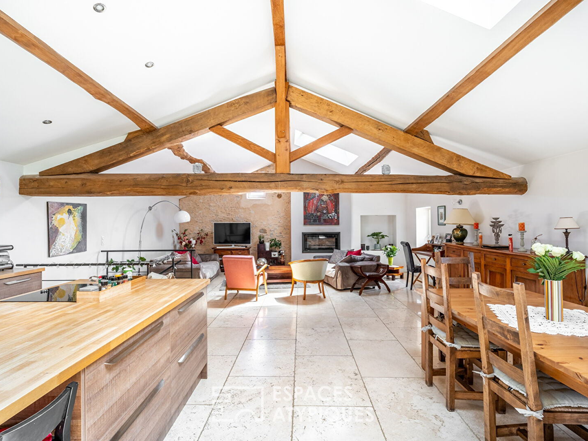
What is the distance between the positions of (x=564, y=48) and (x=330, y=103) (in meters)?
2.56

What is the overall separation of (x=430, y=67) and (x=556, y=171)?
7.57 feet

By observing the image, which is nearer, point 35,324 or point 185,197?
point 35,324

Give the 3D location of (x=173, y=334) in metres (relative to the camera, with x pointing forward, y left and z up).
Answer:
(2.01, 0.78, -0.73)

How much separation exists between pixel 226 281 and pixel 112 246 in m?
2.31

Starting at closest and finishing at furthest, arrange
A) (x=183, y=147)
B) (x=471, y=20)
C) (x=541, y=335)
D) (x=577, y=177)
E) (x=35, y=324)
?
(x=35, y=324)
(x=541, y=335)
(x=471, y=20)
(x=577, y=177)
(x=183, y=147)

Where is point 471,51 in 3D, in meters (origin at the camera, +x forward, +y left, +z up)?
(2.63, -1.49, 1.42)

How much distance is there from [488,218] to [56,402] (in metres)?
6.02

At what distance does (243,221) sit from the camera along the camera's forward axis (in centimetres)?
954

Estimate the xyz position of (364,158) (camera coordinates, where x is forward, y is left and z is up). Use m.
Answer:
(7.28, -1.63, 1.45)

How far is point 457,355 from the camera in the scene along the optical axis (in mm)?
2246

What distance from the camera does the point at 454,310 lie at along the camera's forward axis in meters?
2.27

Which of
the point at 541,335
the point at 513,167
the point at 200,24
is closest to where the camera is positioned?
the point at 541,335

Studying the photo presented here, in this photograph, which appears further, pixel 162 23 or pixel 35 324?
pixel 162 23

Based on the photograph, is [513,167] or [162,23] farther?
[513,167]

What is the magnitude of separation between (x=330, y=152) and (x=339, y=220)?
1998 mm

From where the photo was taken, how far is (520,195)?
4.52 m

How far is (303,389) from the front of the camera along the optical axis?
2555 mm

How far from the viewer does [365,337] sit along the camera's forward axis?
3681 millimetres

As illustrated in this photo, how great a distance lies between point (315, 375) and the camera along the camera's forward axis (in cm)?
277

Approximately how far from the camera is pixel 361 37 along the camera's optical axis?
2.92 meters

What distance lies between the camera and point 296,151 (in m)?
4.88

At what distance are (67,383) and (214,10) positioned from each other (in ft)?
9.25
